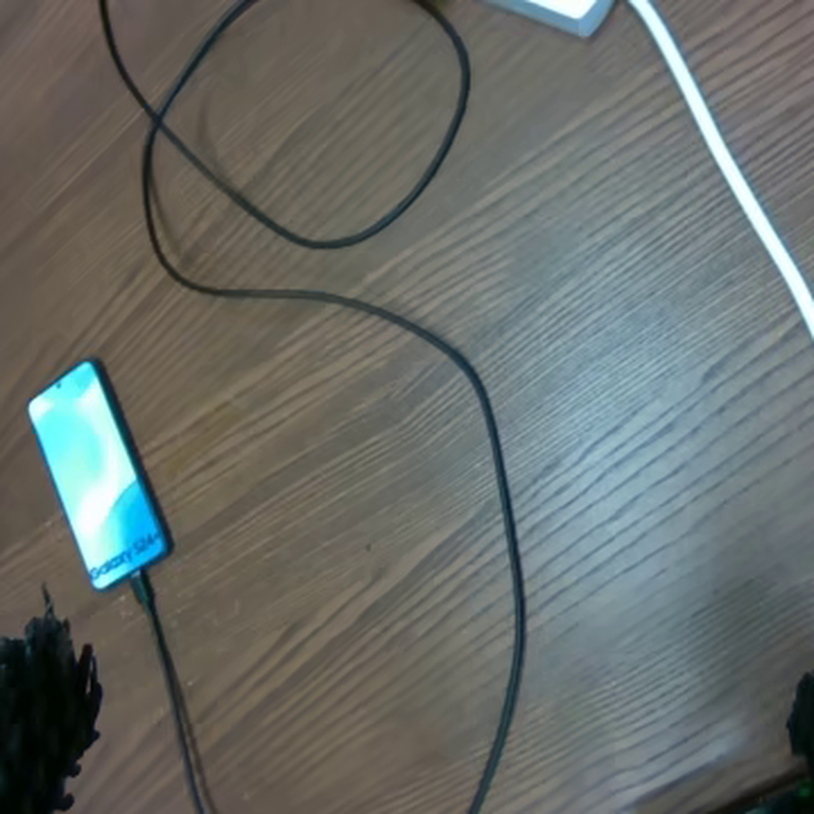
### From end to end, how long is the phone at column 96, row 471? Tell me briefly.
Roughly 15.6 cm at its longest.

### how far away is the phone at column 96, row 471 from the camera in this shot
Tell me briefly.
I'd say 53.0 cm.

